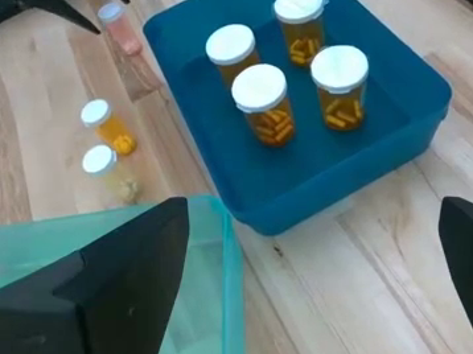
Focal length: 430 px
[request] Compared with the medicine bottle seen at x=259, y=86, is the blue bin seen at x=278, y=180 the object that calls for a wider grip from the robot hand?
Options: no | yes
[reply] yes
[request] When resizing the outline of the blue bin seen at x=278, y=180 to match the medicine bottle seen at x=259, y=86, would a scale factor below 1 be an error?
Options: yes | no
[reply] no
